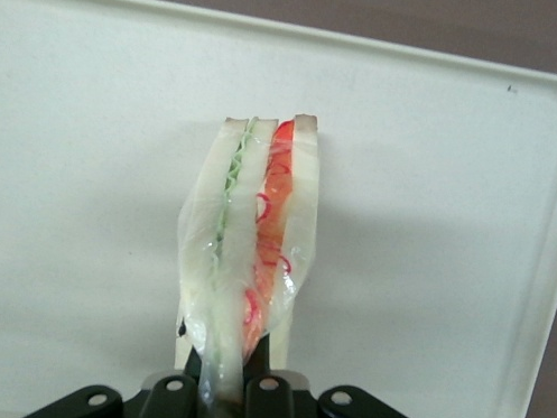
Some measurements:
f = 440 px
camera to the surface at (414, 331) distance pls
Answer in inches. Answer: 10.4 in
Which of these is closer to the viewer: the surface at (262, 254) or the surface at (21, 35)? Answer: the surface at (262, 254)
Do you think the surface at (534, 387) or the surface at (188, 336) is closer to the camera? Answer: the surface at (188, 336)
